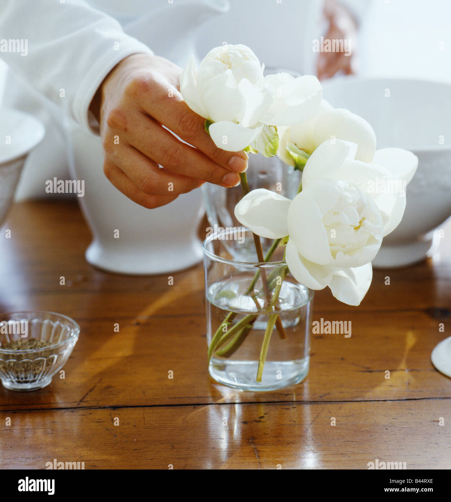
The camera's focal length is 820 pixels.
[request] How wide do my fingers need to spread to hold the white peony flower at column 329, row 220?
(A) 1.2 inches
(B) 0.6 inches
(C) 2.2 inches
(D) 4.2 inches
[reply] (D) 4.2 inches
